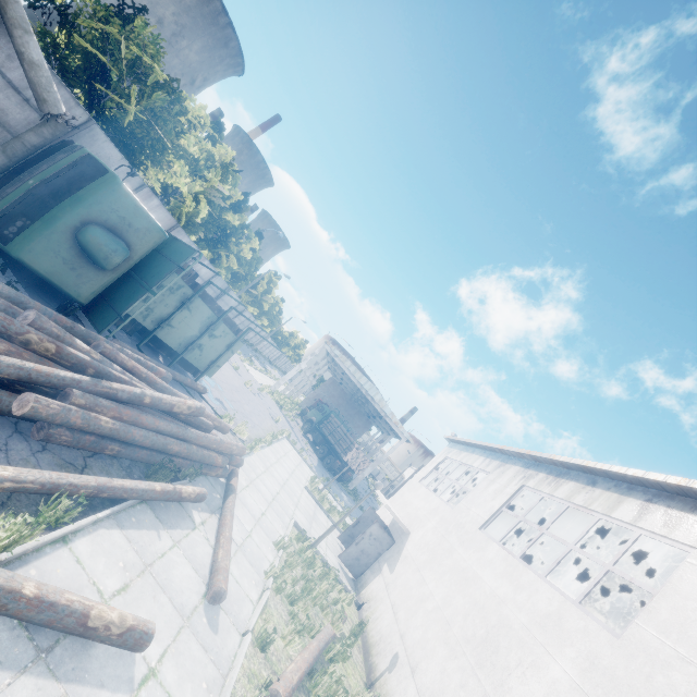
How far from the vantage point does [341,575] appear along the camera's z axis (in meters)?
13.5

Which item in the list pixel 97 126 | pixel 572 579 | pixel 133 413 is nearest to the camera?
pixel 133 413

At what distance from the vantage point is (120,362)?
738 cm

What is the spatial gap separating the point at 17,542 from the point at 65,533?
0.81 m

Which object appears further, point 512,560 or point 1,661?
point 512,560

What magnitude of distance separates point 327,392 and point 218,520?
49591 millimetres

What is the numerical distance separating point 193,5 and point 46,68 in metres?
106

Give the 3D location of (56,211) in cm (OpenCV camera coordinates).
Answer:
(-641, -300, 764)

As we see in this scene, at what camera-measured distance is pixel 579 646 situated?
6.00 meters

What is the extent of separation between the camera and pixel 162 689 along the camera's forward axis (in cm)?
423

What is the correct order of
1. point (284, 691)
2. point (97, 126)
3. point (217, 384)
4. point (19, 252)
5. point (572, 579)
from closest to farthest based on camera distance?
point (284, 691) → point (19, 252) → point (97, 126) → point (217, 384) → point (572, 579)

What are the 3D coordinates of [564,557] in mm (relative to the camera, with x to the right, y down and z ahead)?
(4916, 4743, 7926)

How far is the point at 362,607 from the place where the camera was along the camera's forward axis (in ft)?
40.1

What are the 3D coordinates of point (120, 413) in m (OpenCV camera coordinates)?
(-4.14, 1.18, 6.32)

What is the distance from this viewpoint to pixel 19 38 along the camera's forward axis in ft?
23.8

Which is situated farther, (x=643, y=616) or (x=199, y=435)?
(x=199, y=435)

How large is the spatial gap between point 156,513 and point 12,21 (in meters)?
10.3

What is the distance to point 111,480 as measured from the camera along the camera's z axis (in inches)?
215

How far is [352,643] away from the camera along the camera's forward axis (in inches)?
362

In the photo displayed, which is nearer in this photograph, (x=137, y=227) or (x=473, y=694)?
(x=473, y=694)

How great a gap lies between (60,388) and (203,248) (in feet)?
70.3

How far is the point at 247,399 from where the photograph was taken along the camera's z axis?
23078 millimetres

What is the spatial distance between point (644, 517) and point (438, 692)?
5.59m
